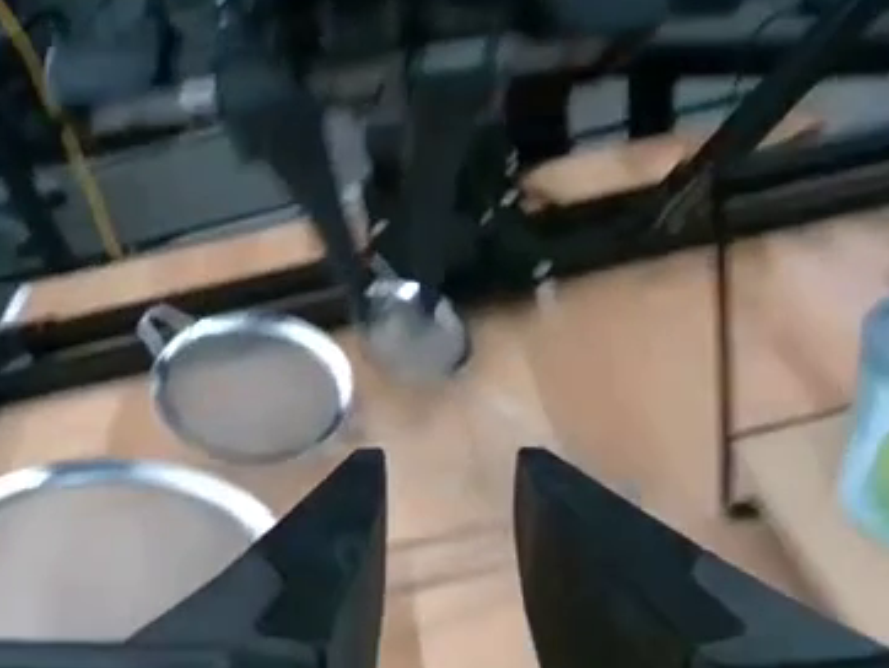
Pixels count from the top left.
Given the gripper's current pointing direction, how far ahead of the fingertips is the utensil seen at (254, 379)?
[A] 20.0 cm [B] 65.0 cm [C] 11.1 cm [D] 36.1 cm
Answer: D
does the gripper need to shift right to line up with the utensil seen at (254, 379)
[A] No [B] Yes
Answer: A
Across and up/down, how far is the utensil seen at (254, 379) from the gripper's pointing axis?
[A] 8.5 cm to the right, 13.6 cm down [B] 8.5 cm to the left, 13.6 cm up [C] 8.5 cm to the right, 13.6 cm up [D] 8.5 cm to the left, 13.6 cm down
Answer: D
